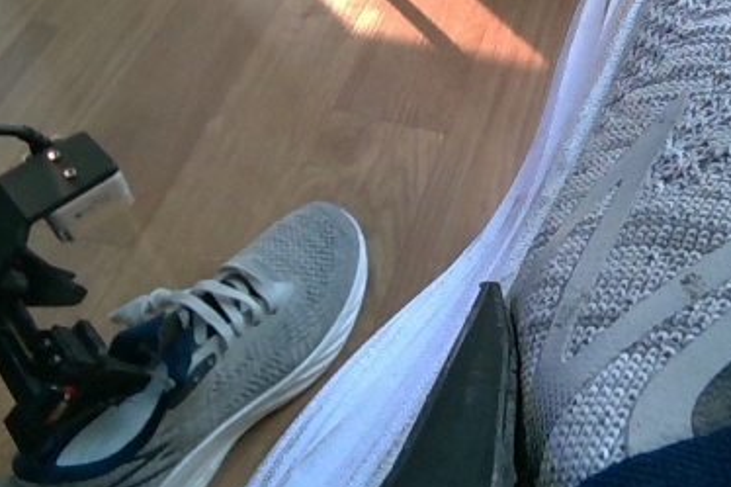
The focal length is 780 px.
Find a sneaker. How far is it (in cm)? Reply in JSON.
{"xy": [239, 343], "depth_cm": 50.2}
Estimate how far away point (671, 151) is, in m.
0.092
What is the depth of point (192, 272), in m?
0.609
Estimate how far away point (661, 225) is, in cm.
8.2
